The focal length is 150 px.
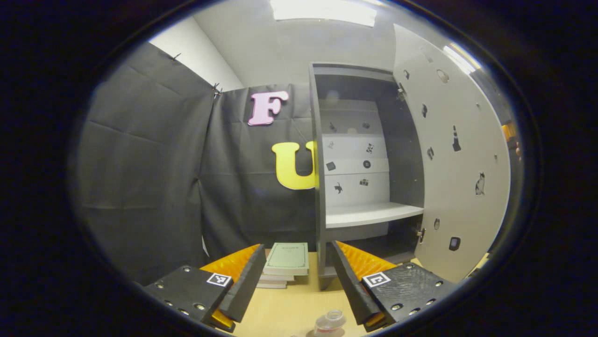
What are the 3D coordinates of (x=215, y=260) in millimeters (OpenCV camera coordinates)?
(-656, 808, 841)

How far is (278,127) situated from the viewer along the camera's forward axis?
98.6 cm

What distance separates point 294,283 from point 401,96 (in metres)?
1.001

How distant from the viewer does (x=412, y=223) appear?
428 mm

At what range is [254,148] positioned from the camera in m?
0.955

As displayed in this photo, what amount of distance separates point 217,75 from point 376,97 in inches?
80.48

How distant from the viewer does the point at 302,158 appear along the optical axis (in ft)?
3.031

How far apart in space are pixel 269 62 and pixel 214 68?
93.0 cm

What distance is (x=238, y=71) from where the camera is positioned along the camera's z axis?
1.951 meters

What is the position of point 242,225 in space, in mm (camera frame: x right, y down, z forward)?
(-374, 418, 890)

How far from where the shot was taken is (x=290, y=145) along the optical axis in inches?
36.81

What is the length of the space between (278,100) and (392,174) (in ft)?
3.158

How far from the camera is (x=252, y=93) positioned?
106.1 cm

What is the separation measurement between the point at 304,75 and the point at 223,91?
5.670 ft

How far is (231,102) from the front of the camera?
3.360 ft

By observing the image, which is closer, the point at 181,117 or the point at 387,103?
the point at 387,103

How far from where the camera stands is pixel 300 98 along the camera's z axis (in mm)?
1036

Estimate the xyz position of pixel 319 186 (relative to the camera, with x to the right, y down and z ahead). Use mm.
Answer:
(59, 51, 400)

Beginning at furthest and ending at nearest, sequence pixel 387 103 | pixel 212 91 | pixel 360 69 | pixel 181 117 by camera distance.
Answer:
1. pixel 212 91
2. pixel 181 117
3. pixel 387 103
4. pixel 360 69

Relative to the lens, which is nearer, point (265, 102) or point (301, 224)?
point (301, 224)

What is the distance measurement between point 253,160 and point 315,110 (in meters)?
0.634

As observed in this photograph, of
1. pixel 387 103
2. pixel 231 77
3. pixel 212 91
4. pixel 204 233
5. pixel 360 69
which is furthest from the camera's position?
pixel 231 77
